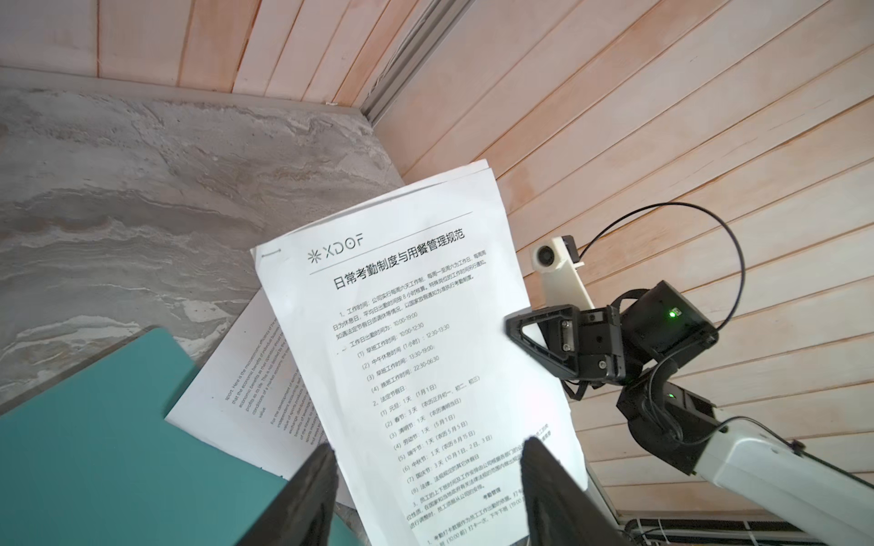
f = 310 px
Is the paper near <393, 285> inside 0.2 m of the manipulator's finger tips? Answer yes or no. yes
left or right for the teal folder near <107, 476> left
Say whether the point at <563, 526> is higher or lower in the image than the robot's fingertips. lower
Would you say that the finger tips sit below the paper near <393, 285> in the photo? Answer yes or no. yes
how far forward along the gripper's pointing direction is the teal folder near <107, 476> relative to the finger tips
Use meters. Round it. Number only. 0.07
